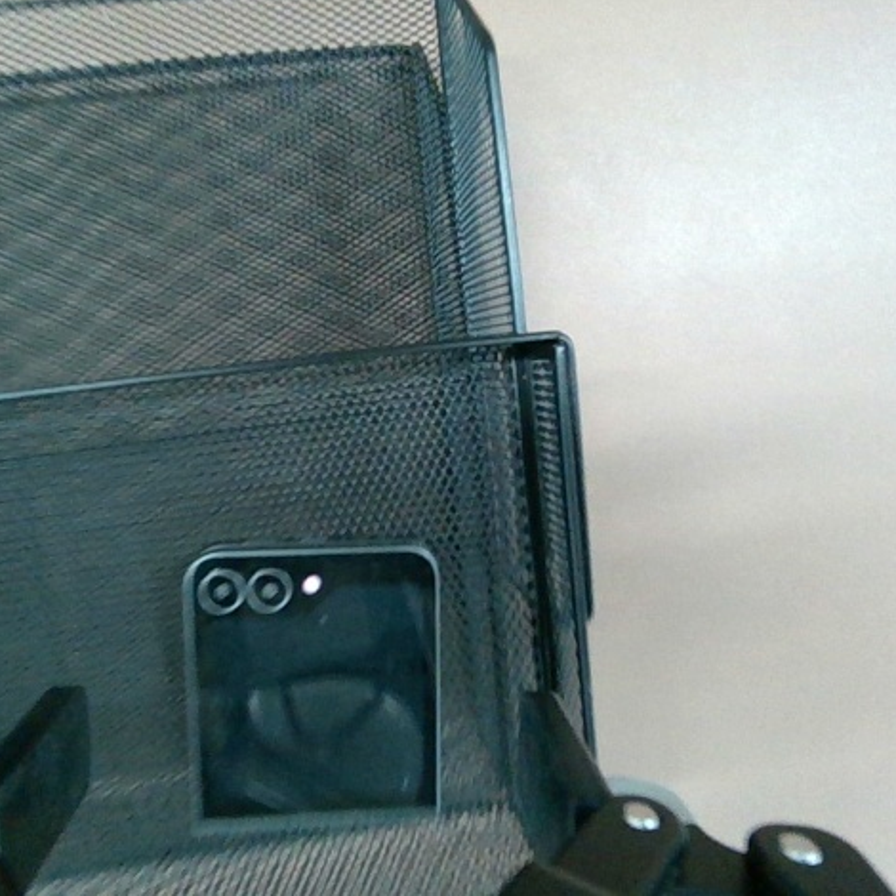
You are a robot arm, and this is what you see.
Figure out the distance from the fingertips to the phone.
roughly 4.7 cm
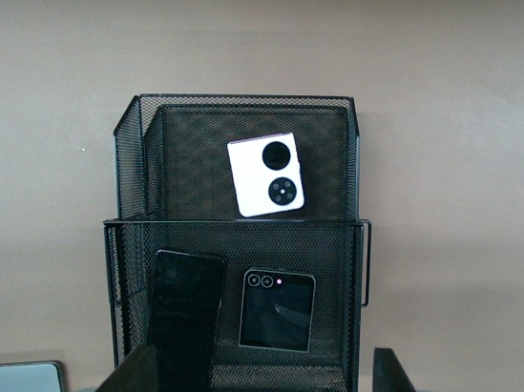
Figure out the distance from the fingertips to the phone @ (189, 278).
roughly 22.9 cm
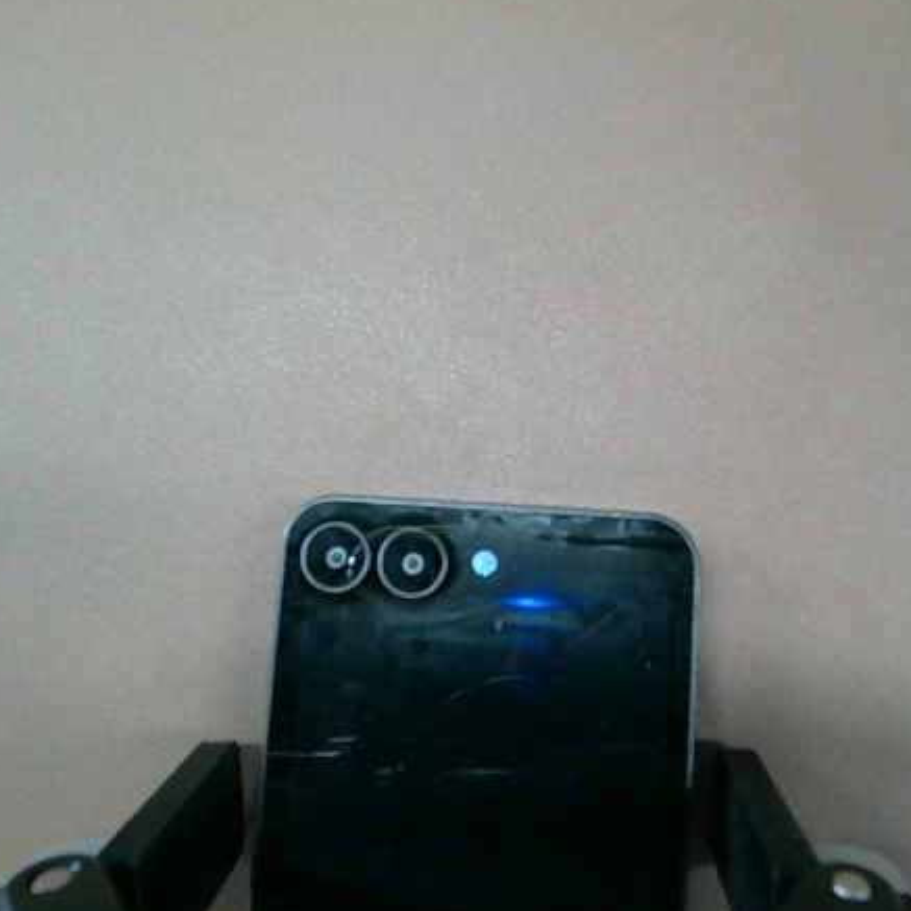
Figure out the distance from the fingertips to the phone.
roughly 2.5 cm
